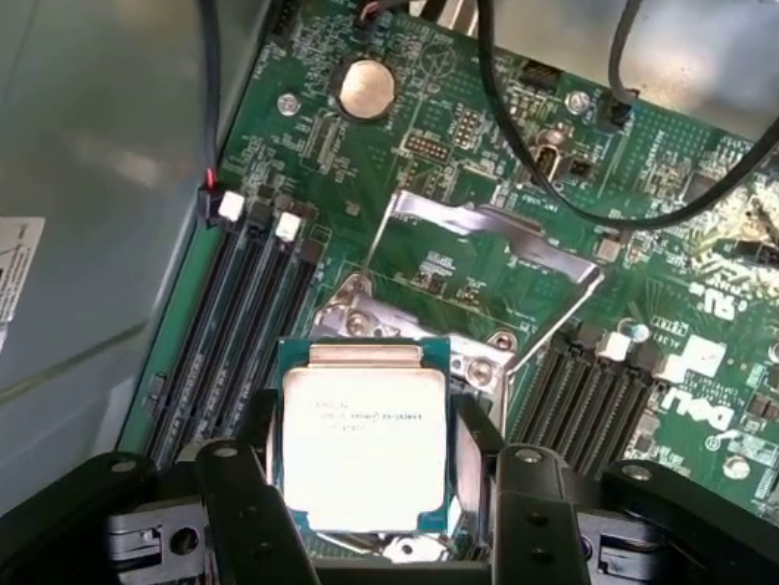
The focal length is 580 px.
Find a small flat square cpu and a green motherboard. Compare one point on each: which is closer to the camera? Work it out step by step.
Small flat square cpu: pixel (362, 432), depth ≈ 13.6 cm
Green motherboard: pixel (439, 114), depth ≈ 20.5 cm
Depths: 13.6 < 20.5
Closer to the camera: small flat square cpu
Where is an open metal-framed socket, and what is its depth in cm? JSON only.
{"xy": [414, 320], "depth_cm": 19.6}
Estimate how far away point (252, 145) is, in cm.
21.1
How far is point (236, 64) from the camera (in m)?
0.192
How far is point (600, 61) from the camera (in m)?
0.213
